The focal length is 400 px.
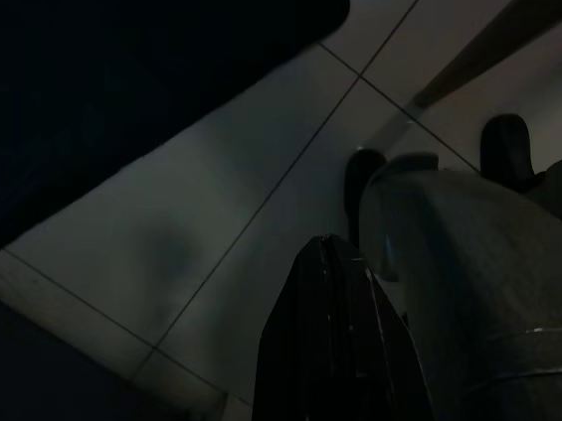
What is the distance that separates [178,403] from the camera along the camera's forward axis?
753mm

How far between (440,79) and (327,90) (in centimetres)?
16.7

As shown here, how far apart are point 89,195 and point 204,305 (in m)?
0.267

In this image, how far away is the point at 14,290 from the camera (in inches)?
27.40

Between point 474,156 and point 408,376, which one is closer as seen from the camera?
point 408,376

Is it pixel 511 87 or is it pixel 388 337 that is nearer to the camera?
pixel 388 337

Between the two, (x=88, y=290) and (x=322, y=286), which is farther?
(x=88, y=290)

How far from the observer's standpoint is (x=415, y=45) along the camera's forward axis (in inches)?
23.23

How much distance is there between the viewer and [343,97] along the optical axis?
615 mm

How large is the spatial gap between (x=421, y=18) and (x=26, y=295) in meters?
0.783

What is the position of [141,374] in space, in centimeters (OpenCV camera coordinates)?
(-25.2, 29.8, 73.5)

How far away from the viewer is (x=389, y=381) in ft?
0.218

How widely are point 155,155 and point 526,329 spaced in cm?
60.7

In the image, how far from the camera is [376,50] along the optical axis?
595mm

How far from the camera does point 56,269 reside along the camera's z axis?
27.34 inches

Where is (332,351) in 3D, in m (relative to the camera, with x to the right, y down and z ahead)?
(0.009, 0.025, 0.070)

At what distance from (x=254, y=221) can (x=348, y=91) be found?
0.260 metres

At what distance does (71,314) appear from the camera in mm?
708

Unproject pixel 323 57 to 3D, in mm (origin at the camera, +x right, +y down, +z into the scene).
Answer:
(65, -233, 601)

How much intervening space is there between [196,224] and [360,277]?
613 mm

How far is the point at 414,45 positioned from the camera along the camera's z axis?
0.590m
